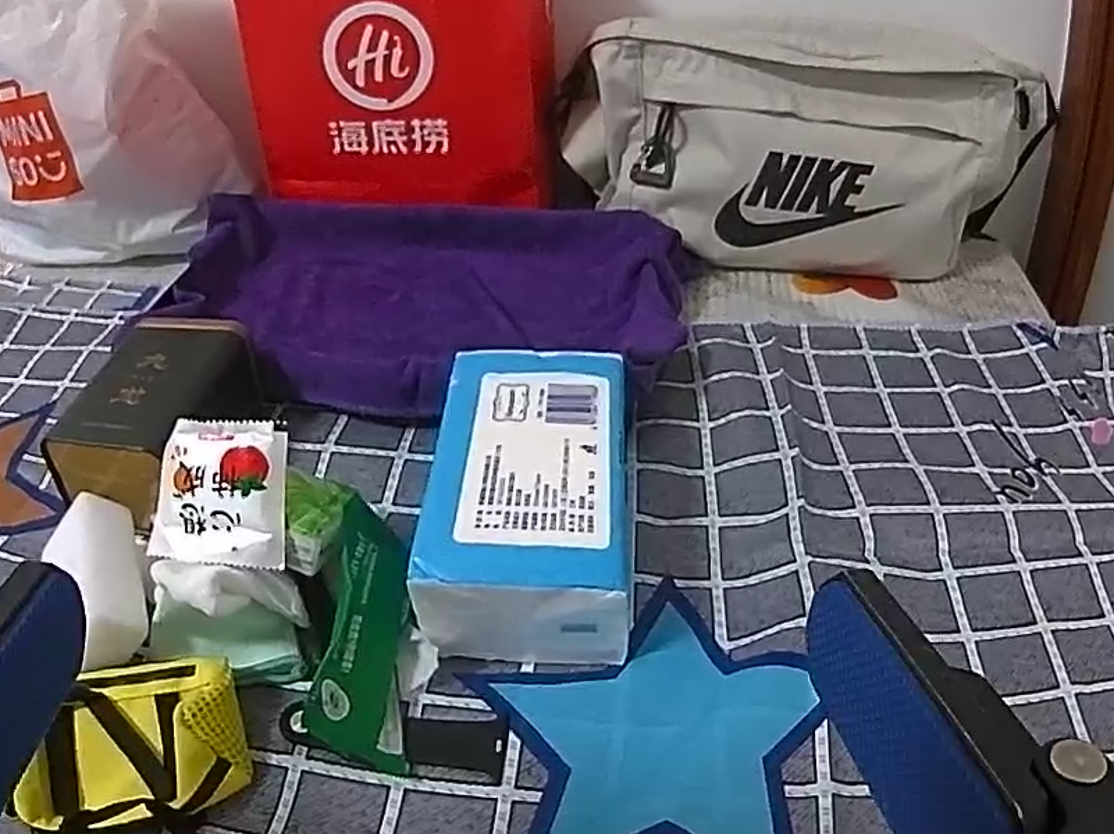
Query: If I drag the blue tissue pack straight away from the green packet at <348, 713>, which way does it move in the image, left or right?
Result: Right.
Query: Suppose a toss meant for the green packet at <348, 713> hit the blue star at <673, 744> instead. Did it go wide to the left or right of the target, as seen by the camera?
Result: Right.
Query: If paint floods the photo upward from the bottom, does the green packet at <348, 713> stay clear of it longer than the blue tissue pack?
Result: No.
